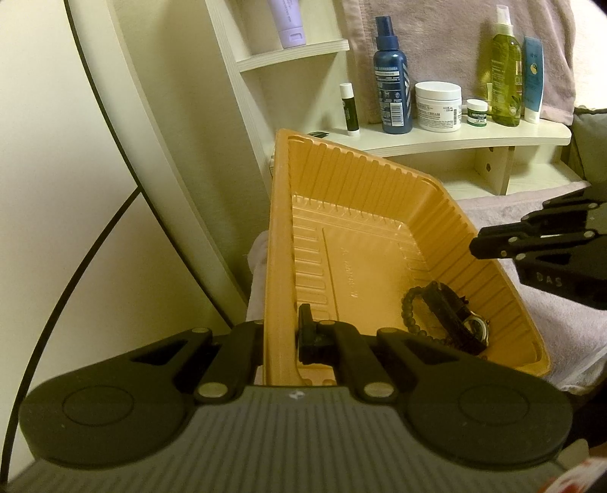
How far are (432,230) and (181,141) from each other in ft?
1.235

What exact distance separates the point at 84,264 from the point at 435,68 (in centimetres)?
50.3

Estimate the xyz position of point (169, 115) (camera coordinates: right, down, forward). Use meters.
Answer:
(-0.191, -0.191, 0.362)

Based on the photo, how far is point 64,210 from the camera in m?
0.236

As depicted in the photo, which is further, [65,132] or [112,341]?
[112,341]

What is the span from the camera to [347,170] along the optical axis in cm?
29.6

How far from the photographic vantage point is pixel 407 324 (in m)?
0.207

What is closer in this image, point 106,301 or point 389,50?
point 389,50

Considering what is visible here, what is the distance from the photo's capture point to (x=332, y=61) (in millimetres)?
313

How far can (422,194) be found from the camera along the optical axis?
1.043 ft

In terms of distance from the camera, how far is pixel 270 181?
328 millimetres

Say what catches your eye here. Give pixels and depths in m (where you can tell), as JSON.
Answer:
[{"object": "dark bead bracelet", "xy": [408, 309]}, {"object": "pink towel", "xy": [561, 322]}, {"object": "cream shelf", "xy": [455, 138], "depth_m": 0.286}, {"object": "green bottle", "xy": [507, 76], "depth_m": 0.246}, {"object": "blue spray bottle", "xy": [392, 83], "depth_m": 0.276}, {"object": "black watch", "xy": [451, 314], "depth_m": 0.196}]

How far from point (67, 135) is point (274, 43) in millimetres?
281

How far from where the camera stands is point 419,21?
25.0 cm

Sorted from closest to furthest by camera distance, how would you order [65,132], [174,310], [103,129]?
[65,132], [103,129], [174,310]

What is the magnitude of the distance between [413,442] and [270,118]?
0.389m

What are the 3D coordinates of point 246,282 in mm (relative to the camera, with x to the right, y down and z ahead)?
(-108, 85, 596)

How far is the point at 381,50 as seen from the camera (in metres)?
0.261
